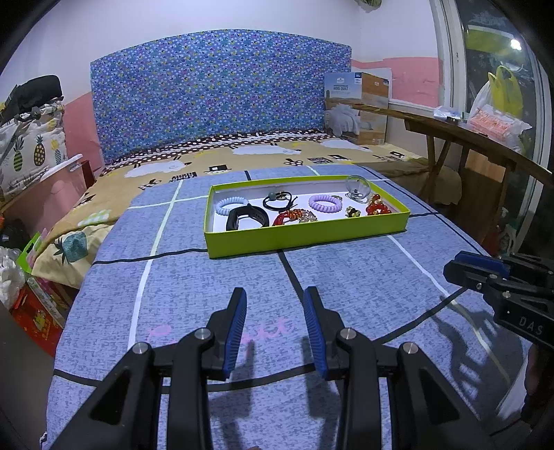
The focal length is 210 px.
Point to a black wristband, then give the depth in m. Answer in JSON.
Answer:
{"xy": [248, 216], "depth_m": 0.307}

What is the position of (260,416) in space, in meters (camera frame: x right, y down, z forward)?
(-0.008, 0.112, 0.099)

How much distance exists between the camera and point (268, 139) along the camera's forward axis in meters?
1.273

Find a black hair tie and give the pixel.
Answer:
[277,202]

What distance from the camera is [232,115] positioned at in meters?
1.266

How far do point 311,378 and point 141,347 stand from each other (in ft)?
0.364

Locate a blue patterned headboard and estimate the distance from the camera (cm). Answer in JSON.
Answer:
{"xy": [215, 93], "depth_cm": 113.7}

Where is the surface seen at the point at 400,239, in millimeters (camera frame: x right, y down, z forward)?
(176, 2, 260)

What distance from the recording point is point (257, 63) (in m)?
1.093

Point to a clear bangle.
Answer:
(358,187)

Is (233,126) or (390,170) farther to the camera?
(233,126)

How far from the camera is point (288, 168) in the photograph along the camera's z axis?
1.661 ft

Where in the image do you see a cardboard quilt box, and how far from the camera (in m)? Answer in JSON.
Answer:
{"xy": [360, 107], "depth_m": 0.597}

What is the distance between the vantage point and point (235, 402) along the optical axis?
10.7cm

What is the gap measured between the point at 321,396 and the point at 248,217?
0.247 metres

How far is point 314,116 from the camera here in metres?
1.441

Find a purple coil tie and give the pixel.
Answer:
[324,202]

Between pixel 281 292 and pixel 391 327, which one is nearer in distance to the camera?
pixel 391 327

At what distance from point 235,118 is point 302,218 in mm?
1306

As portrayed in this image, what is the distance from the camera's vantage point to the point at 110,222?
0.454 meters

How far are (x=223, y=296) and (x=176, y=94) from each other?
4.697 ft

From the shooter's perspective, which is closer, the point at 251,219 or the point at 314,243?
the point at 314,243

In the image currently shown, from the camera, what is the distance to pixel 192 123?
1.197 m
